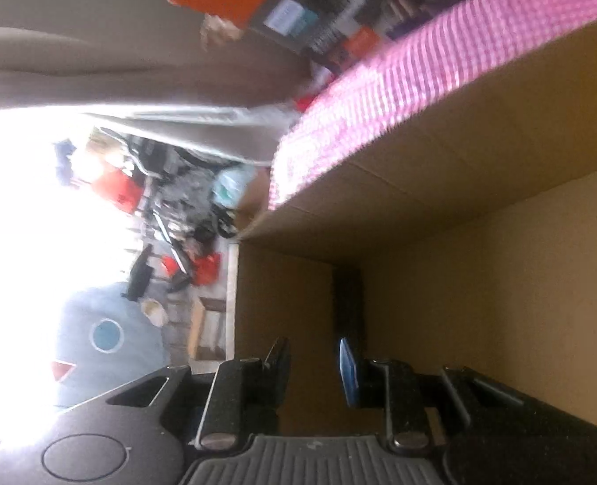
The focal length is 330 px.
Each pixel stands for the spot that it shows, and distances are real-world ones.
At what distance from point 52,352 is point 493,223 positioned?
2116 millimetres

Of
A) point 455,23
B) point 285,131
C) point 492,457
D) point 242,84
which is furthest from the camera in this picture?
point 285,131

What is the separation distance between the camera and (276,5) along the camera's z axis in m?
0.61

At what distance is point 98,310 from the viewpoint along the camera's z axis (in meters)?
1.69

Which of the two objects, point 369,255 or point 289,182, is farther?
point 289,182

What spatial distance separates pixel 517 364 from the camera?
14.6cm

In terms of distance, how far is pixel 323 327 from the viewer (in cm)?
24.6

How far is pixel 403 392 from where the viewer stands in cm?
7.0

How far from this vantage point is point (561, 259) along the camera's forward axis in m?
0.14

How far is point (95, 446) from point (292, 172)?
0.38 meters

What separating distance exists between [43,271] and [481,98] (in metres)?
2.15

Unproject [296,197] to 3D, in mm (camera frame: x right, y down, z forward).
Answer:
(-1, -25, 181)

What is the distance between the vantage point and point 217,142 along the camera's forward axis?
115.8 centimetres

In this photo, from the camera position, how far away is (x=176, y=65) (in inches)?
35.27

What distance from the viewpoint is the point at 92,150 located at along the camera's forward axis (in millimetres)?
1854

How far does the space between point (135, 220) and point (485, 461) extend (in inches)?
87.65

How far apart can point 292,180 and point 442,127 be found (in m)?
0.29

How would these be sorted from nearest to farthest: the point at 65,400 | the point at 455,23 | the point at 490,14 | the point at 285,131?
the point at 490,14
the point at 455,23
the point at 285,131
the point at 65,400

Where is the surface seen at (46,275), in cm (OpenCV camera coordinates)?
(-150.4, 16.3, 154.6)

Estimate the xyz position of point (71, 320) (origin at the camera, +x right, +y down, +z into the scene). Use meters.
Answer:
(-1.348, 0.430, 1.576)

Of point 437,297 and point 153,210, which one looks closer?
point 437,297

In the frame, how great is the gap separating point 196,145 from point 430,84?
1.06m

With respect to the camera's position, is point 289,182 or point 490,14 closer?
point 490,14
